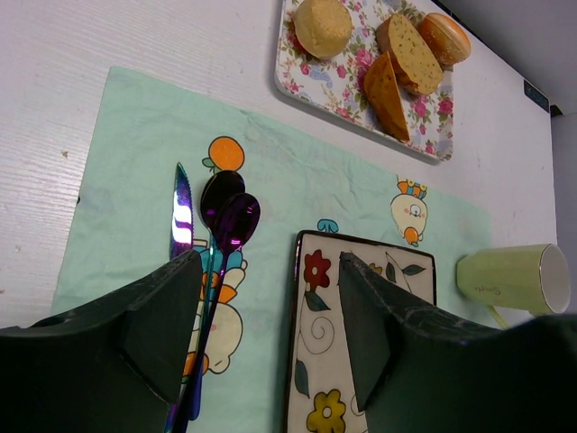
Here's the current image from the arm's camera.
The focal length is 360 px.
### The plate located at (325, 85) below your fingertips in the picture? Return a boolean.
False

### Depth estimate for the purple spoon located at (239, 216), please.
30.2 cm

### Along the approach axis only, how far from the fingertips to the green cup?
13.3 cm

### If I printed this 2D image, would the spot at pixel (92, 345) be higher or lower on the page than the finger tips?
Lower

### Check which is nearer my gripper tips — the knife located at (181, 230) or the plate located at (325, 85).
The knife

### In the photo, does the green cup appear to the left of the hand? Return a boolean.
False

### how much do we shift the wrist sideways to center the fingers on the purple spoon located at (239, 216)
3.2 cm left

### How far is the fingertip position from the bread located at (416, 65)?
42.0 cm

